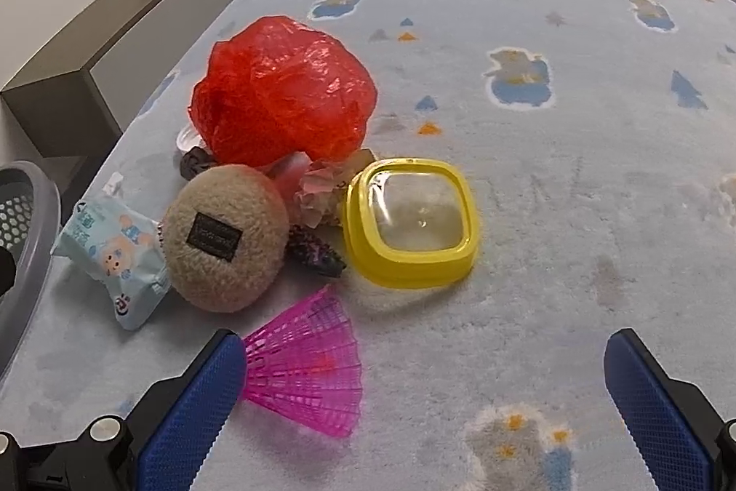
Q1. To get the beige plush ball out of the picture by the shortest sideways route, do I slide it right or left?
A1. Left.

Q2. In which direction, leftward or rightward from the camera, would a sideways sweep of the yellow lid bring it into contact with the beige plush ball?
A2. Leftward.

